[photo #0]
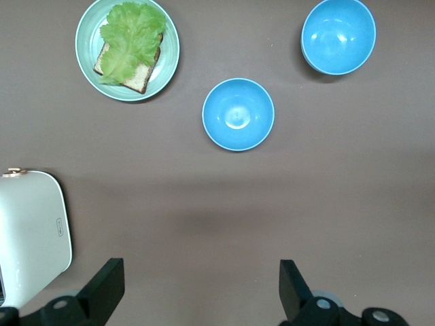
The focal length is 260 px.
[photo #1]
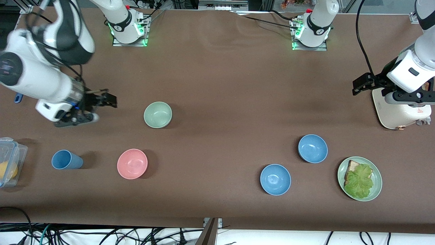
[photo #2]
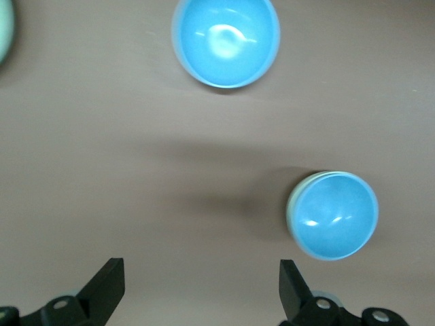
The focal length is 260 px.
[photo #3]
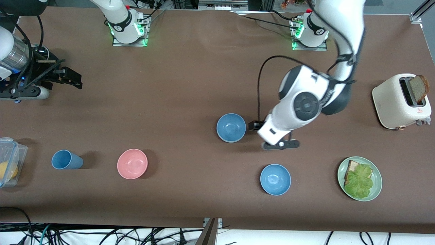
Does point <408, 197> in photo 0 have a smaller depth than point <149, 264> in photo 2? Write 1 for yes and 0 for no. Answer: 0
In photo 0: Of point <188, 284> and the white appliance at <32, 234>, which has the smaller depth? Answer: The white appliance at <32, 234>
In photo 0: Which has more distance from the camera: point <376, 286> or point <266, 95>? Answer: Point <376, 286>
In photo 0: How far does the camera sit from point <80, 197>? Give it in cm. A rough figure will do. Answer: 57 cm
